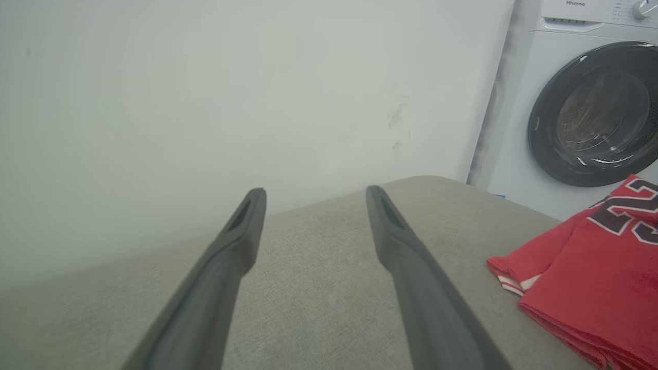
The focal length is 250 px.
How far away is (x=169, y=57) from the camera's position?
0.394 meters

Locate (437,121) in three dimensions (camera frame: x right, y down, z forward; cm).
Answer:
(36.4, -21.7, 84.8)

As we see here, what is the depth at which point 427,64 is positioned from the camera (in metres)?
0.727

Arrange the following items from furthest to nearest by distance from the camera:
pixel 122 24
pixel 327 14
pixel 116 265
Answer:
pixel 327 14, pixel 122 24, pixel 116 265

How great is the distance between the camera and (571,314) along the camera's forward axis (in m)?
0.229

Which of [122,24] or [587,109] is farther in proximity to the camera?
[587,109]

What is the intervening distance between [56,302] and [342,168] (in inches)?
22.46

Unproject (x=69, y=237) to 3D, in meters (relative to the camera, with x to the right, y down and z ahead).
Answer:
(-0.435, 0.089, 0.406)

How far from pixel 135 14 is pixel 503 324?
0.606 m

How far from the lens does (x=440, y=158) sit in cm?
93.8

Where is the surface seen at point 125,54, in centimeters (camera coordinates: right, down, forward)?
(-30.8, -19.8, 36.3)

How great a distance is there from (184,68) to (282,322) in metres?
0.418

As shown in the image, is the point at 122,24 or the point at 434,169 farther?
the point at 434,169

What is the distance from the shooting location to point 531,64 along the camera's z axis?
2.672ft

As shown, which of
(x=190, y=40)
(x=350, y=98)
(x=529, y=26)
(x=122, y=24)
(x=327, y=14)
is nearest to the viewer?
(x=122, y=24)

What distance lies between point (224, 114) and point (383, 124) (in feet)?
1.421

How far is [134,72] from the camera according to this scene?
1.237 feet

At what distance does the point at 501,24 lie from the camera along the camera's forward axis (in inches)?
33.48

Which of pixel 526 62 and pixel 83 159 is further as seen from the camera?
pixel 526 62

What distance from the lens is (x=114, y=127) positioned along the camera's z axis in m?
0.388

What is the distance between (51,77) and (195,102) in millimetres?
190

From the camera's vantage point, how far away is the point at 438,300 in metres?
0.062

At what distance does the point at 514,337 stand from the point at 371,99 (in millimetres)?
572
